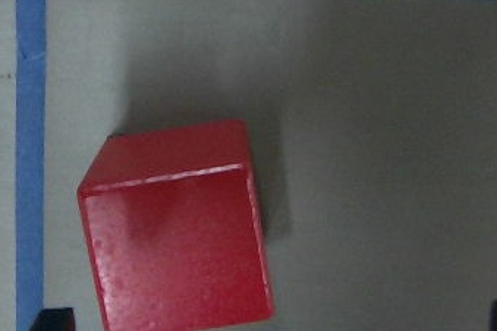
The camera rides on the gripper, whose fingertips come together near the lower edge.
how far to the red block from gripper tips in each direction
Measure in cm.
2.9 cm left, 2.0 cm up and 3.0 cm forward.
